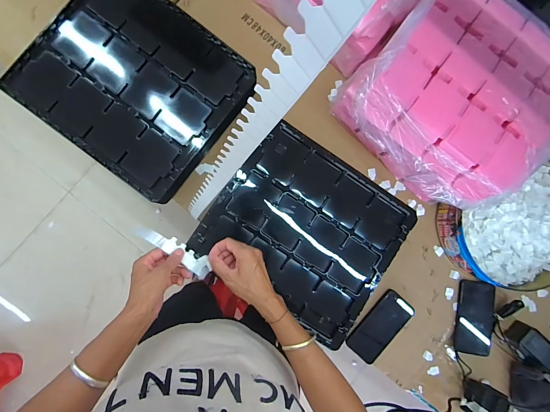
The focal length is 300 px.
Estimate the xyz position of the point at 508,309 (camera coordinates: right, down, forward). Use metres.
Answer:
(0.537, 0.239, 0.688)

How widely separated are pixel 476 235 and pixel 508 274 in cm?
12.1

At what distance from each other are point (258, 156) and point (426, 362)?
2.011 feet

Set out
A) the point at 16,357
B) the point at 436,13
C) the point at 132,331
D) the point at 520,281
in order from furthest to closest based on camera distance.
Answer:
the point at 16,357
the point at 520,281
the point at 436,13
the point at 132,331

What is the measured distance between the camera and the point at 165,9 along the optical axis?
60.7 cm

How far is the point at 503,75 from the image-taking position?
53.5cm

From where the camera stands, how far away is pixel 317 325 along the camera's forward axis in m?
0.64

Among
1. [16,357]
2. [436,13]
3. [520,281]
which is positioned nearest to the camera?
[436,13]

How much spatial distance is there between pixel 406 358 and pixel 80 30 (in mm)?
982

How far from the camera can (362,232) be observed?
0.63 m

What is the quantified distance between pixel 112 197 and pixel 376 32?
1.22 meters

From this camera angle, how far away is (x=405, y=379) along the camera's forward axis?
0.69 m

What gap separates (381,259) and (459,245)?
183mm

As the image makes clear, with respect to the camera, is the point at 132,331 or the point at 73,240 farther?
the point at 73,240

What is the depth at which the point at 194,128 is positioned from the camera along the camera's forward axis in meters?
0.60

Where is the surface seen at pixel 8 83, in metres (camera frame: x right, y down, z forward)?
(-0.515, -0.238, 0.578)

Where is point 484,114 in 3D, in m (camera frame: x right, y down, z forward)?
(0.377, -0.165, 0.538)

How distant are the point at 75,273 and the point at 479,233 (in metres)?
1.50

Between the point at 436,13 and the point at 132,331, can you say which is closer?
the point at 132,331

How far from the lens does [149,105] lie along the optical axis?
589mm

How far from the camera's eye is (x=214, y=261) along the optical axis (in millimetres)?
510

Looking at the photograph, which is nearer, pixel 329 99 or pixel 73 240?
pixel 329 99

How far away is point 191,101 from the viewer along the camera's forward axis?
1.962 feet
